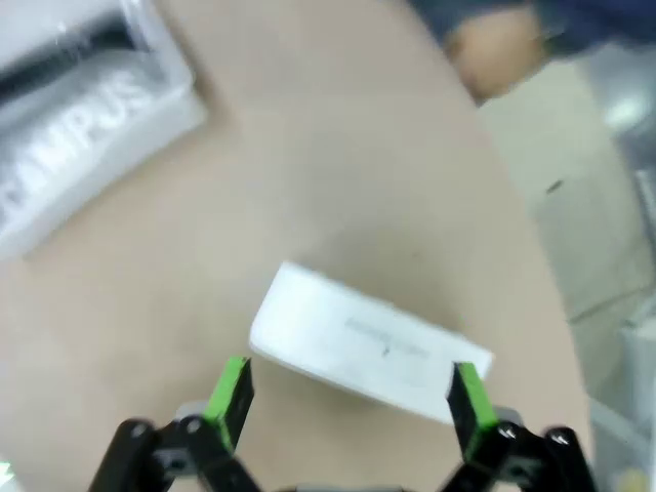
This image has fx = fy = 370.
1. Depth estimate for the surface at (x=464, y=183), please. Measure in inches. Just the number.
10.0
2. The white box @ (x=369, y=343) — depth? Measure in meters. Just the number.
0.184
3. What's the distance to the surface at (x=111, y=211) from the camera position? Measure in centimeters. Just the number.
24.6
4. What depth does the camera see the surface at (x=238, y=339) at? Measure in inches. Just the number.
9.9
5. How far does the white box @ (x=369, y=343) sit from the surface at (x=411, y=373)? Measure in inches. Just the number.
1.1
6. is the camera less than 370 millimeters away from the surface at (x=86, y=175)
yes
